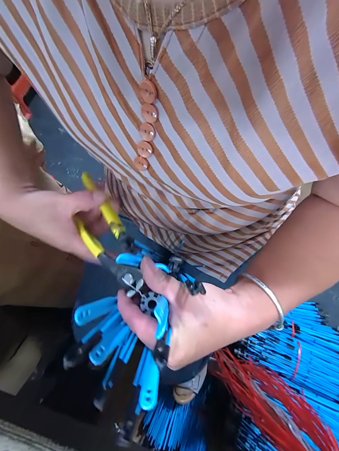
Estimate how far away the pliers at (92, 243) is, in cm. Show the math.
Edge pixels: (82, 173), (140, 292)
True size across the view ≈ 14.5 cm
Size in pixels = √((140 − 82)² + (292 − 173)²) = 132 px
Focal length ≈ 200 px
Distance from the camera = focal length × true size ÷ size in pixels = 200 × 14.5 ÷ 132 = 22.0 cm
